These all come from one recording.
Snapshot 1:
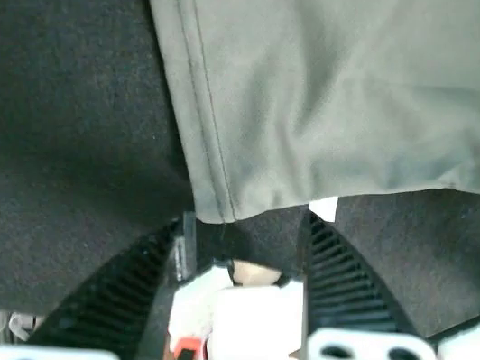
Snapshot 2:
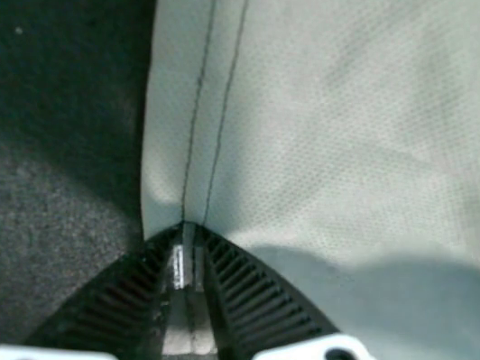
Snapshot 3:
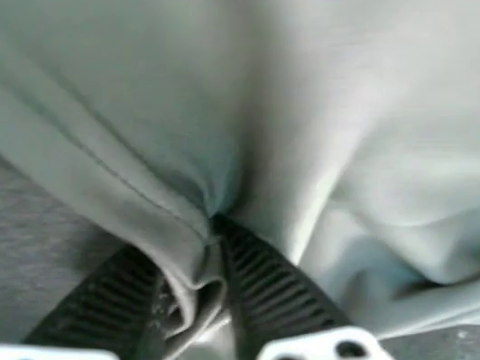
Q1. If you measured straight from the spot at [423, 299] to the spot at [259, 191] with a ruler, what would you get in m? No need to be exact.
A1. 0.08 m

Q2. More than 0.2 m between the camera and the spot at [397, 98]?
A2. No

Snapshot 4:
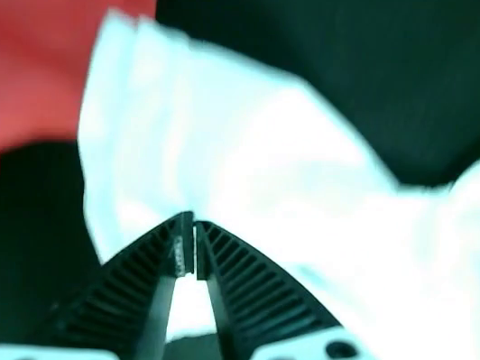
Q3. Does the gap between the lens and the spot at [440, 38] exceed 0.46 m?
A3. No

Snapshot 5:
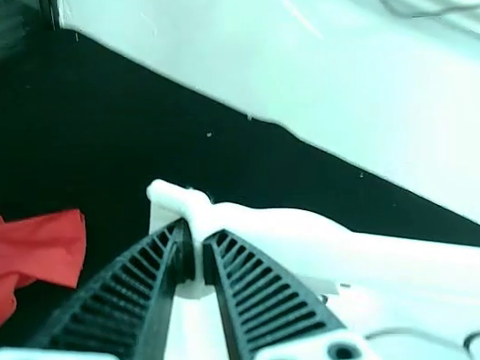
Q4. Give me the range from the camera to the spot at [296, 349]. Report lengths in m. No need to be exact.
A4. 0.08 m

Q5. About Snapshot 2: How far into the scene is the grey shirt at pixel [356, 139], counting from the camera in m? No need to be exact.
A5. 0.13 m

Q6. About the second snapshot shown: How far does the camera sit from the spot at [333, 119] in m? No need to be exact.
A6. 0.13 m

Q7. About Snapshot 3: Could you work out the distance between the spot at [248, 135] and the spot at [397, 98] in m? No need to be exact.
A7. 0.05 m

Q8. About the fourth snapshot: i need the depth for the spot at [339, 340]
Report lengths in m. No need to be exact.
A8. 0.08 m

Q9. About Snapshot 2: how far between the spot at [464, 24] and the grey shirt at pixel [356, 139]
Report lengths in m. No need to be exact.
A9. 0.04 m

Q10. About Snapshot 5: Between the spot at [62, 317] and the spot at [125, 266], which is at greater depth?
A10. The spot at [125, 266]

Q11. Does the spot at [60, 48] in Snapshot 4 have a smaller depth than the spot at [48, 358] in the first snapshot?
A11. No

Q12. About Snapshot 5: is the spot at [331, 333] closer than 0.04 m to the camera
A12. No

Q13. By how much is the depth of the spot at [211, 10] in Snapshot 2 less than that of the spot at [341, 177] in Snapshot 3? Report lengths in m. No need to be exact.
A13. 0.02 m

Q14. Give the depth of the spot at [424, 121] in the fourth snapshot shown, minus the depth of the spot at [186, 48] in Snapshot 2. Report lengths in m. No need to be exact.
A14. 0.08 m

